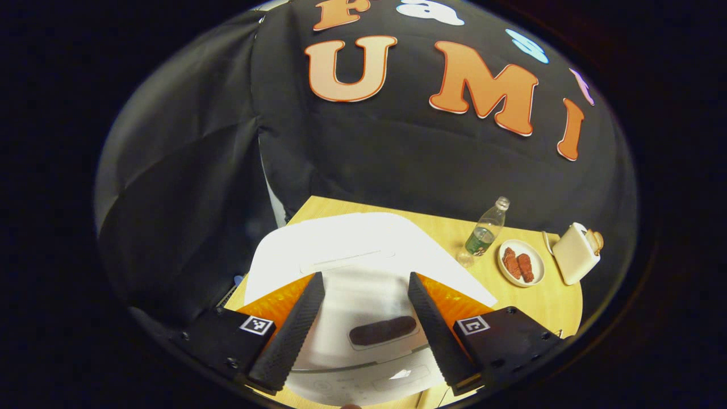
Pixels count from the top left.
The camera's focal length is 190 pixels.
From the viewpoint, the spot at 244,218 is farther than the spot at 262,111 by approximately 108 mm.
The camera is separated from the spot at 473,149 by 452 mm.
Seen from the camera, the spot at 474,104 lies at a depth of 367 mm.
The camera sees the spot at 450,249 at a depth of 489 mm.
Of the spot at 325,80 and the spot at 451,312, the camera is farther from the spot at 325,80.
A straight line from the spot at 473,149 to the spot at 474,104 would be 158 mm long.
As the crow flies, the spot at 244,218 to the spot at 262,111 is 545 mm.
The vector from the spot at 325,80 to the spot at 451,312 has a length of 692 mm.
